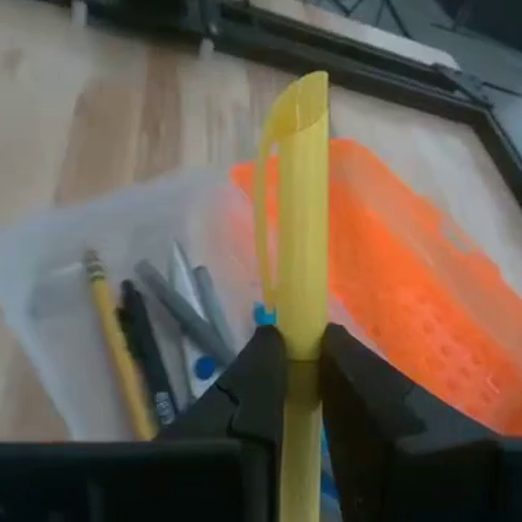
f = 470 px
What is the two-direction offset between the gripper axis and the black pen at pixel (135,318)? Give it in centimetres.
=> The alignment correction needed for the black pen at pixel (135,318) in the tool frame is 6.4 cm to the left and 4.5 cm down.
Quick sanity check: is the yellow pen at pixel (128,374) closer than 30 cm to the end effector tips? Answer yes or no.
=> Yes.
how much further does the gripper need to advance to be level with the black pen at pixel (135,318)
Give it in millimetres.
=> To be level with the black pen at pixel (135,318), the gripper must still advance 102 mm.
